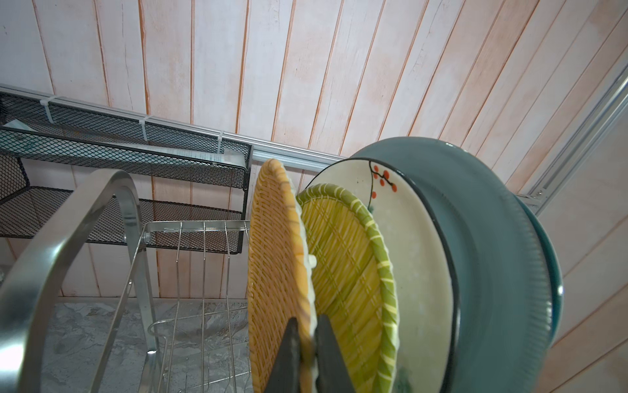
Along the viewing direction, how far away is the yellow-green woven plate at pixel (346, 271), in centimeters? Roughly is fine. Digits only.
15

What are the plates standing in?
A metal dish rack

Estimate how far pixel (432, 323) lies from pixel (437, 199) in the physical scene. (Unit: centimeters) Roughly is fine. Digits only.
8

Would pixel (124, 67) be more than 20 cm from the camera in this shot? (Y/N)
Y

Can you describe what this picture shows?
A dark gripper is at the edge of an orange-yellow woven plate that stands in a metal rack beside a green woven plate and several smooth round plates, with a wood-panelled surface and black mesh shelves behind.

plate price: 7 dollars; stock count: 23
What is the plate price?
The plate price is 7 dollars.

